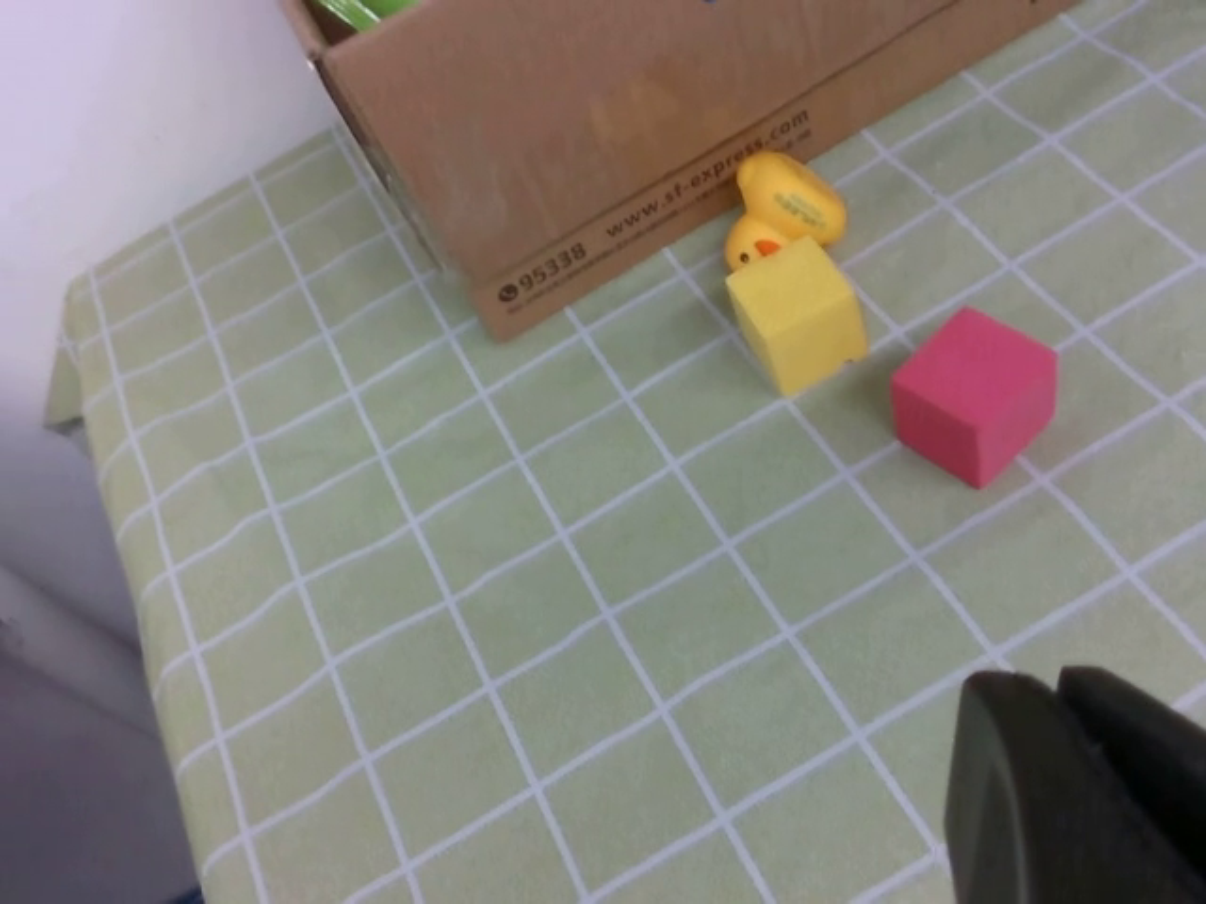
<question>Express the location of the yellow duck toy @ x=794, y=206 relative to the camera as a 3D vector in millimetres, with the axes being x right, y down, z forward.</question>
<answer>76, -100, 439</answer>
